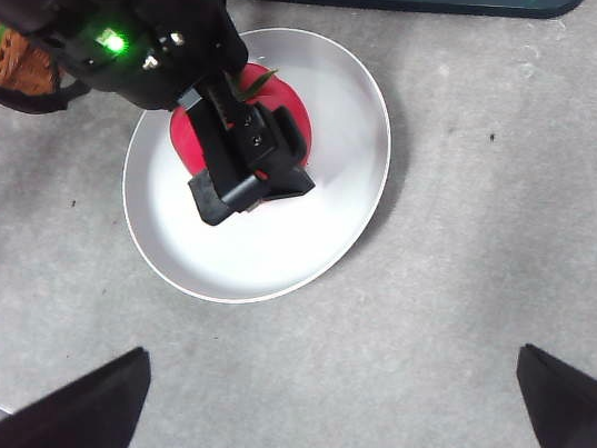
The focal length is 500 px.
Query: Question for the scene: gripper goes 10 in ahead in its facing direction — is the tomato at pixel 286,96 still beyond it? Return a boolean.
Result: False
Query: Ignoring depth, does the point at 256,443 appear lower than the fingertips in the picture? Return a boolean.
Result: True
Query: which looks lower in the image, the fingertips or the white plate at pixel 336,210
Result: The fingertips
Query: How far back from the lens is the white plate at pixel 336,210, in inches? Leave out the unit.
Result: 12.2
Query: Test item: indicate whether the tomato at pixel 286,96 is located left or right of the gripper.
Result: left
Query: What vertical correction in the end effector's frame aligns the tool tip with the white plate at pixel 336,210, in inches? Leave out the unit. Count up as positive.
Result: -0.9
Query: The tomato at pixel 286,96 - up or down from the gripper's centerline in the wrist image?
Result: up
